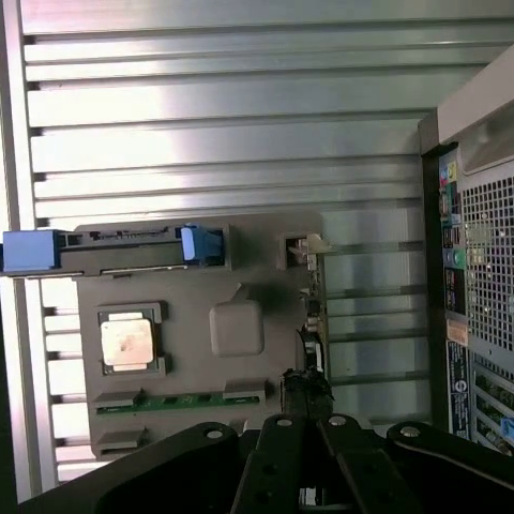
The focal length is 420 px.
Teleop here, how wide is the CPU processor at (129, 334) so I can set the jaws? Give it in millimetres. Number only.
47
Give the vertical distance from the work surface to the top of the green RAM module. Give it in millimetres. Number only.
33
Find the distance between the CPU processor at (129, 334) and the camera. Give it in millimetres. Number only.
354
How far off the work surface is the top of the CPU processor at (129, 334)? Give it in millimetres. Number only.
25
